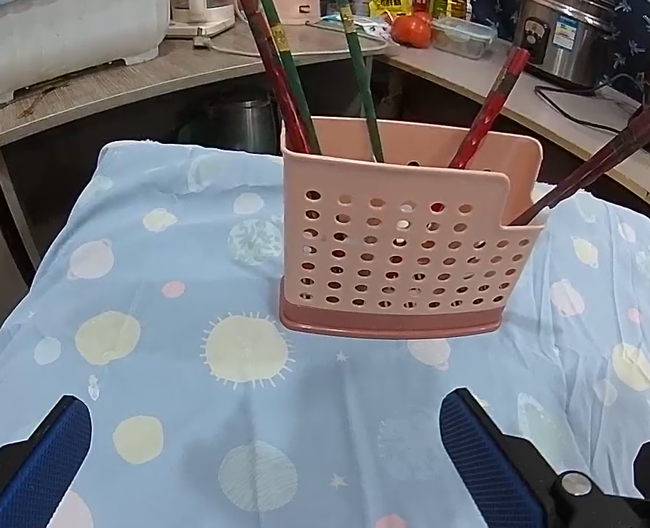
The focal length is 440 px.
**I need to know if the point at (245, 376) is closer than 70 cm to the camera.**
Yes

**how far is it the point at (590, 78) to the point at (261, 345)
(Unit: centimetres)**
Just about 101.4 cm.

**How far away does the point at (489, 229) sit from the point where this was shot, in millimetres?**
That's 275 mm.

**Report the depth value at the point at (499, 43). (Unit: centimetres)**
Approximately 112.5 cm.

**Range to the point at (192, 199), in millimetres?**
It's 428 mm away.

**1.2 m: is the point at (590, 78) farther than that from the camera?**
No

